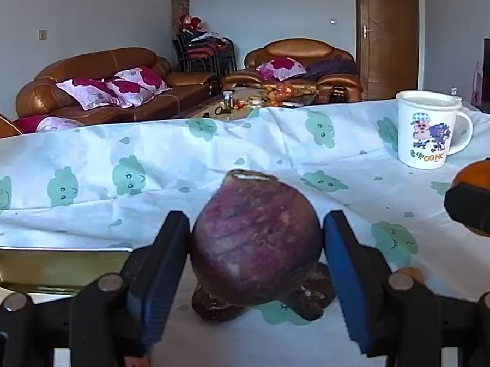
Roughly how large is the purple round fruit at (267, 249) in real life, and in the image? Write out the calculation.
Real span ≈ 4.1 cm
Edges: (201, 212), (308, 273)
Apparent span = √((308 - 201)² + (273 - 212)²) = 123 px
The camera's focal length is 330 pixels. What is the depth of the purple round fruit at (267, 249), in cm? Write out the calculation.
Depth = focal length × real span / apparent span = 330 × 4.1 / 123 = 11.0 cm
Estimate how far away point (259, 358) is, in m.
0.171
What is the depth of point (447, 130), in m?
0.404
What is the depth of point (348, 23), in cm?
411.8
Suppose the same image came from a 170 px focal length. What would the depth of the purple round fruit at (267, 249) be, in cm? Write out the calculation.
Depth = focal length × real span / apparent span = 170 × 4.1 / 123 = 5.7 cm
